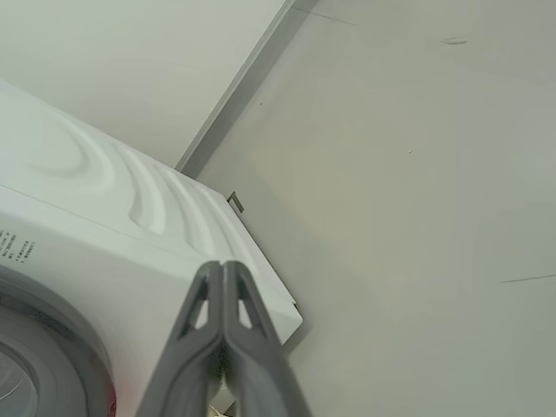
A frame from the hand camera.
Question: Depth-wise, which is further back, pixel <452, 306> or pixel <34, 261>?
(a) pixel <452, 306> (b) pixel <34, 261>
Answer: (a) pixel <452, 306>

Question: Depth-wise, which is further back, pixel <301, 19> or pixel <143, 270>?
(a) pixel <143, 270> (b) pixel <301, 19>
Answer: (b) pixel <301, 19>

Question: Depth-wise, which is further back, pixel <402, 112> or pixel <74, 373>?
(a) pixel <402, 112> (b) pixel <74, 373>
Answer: (a) pixel <402, 112>

